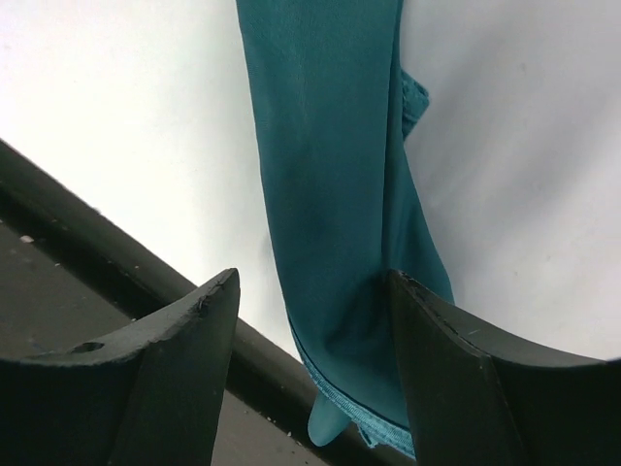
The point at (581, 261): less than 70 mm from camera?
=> Nope.
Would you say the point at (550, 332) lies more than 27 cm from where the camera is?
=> Nope.
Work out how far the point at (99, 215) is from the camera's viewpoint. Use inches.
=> 7.7 in.
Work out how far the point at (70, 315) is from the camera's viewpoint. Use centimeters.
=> 21.4 cm.
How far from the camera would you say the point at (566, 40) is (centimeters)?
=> 12.7 cm.
